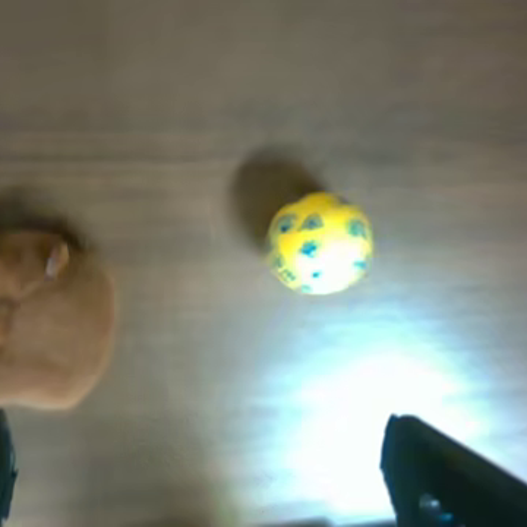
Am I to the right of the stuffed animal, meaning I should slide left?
Yes
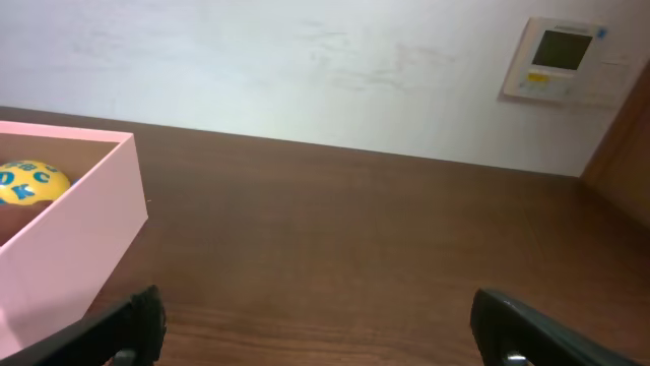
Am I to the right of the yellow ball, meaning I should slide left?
Yes
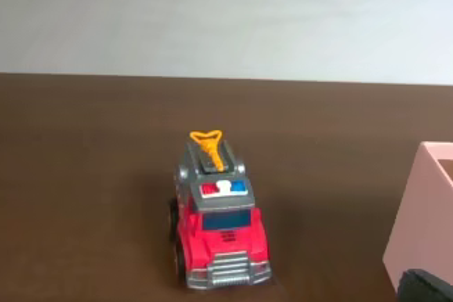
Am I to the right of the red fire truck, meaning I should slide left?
No
